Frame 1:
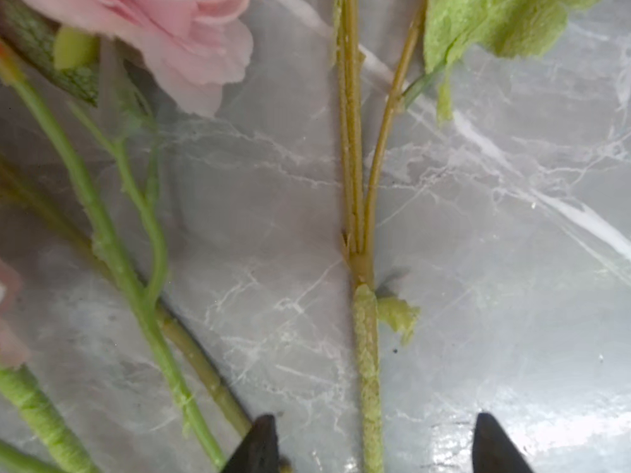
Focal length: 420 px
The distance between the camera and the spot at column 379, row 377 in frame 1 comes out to 13.9 cm.
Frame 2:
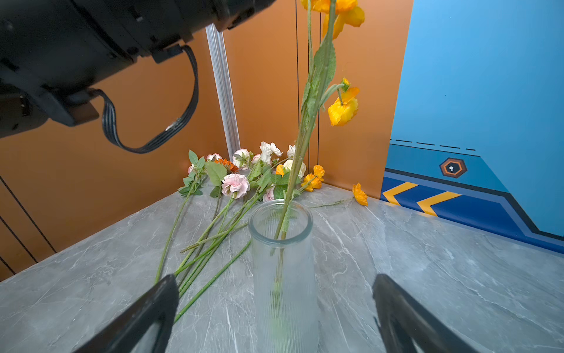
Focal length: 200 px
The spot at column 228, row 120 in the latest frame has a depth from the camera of 85.5 cm.
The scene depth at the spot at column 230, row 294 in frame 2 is 35.3 cm.
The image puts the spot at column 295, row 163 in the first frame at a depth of 13.2 cm.
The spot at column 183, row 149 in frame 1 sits 13.8 cm from the camera.
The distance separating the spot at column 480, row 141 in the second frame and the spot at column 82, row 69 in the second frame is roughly 60.6 cm.
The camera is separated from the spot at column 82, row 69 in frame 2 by 10.1 cm.
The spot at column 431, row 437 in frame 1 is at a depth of 14.4 cm.
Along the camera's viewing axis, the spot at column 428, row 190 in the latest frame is 49.8 cm out.
